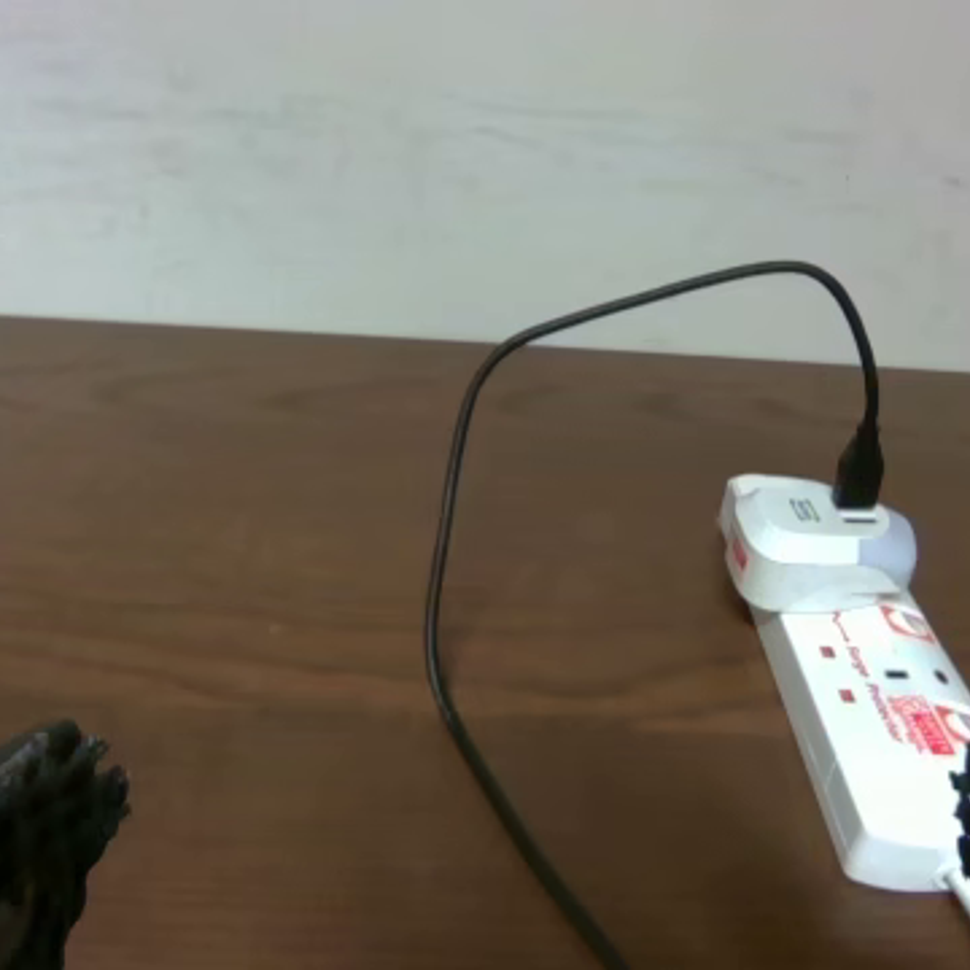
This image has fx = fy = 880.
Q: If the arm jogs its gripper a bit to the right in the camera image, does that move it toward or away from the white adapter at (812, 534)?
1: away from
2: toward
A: 2
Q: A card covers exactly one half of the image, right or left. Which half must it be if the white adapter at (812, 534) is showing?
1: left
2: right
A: 1
